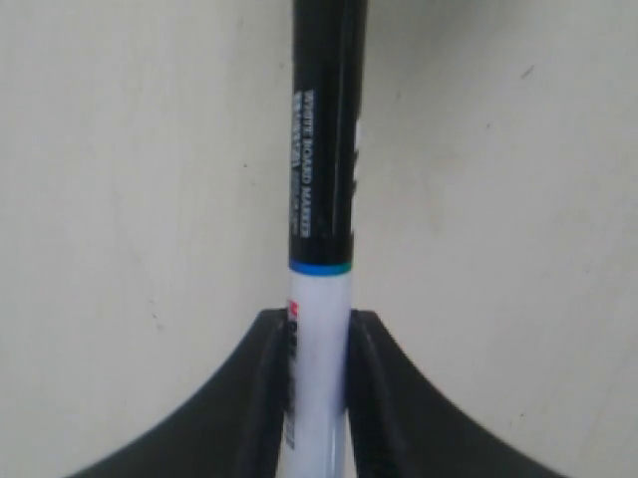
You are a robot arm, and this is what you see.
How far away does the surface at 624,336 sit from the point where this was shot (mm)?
About 153 mm.
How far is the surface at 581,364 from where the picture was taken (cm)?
The depth is 15.8 cm.
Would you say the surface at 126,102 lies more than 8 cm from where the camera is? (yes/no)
yes
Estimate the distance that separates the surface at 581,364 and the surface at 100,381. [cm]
~18.0 cm
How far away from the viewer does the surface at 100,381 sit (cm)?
20.2 cm from the camera.
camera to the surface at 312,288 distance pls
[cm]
Estimated at 10.2 cm.
